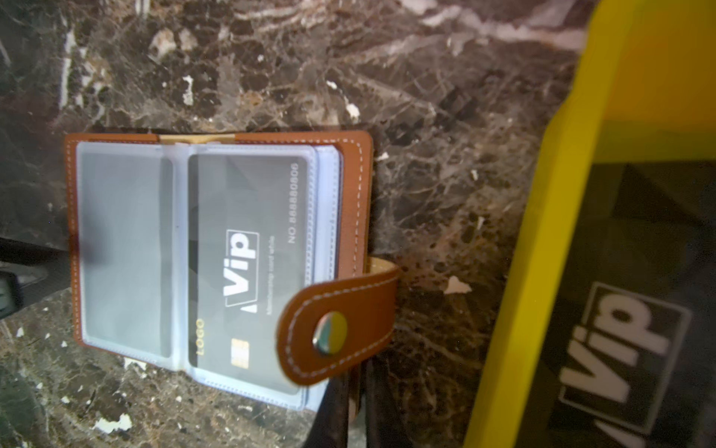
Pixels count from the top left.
- In the gripper's camera frame: up or down to point at the card holder at pixel (362, 202)?
= up
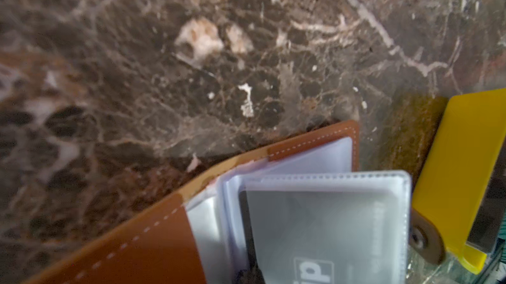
- In the gripper's camera frame: up or down to point at the Vip card at pixel (313, 272)?
= up
